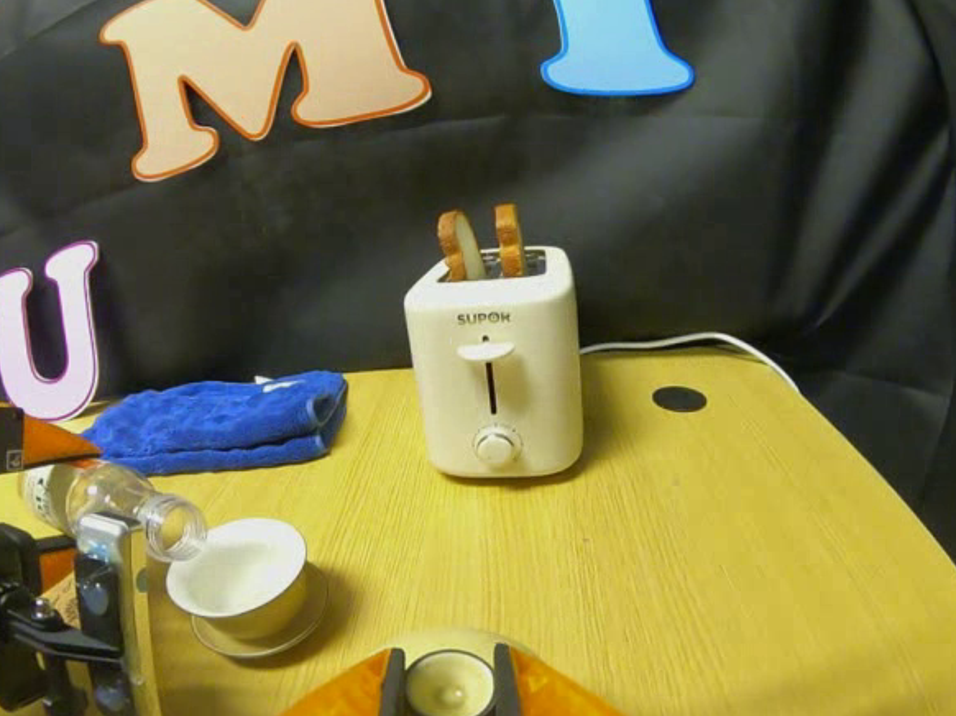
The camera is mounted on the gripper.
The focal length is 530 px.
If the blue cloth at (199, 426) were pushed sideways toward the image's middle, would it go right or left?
Right
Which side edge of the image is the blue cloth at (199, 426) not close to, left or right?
Right
